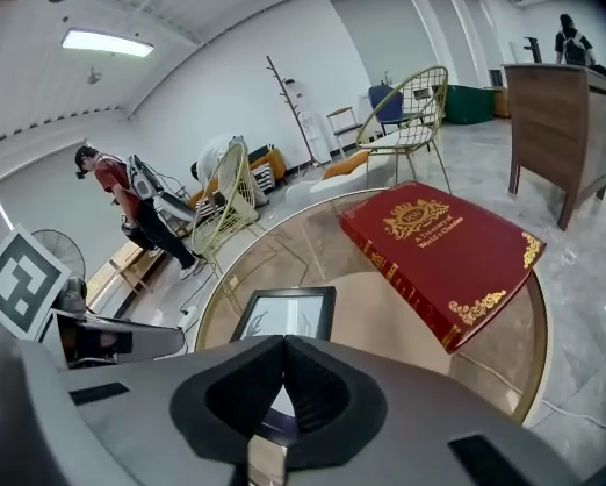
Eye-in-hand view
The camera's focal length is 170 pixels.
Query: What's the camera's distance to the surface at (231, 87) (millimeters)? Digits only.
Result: 2145
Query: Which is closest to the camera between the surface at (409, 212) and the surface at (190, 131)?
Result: surface at (409, 212)
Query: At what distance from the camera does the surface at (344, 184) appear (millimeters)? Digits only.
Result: 955
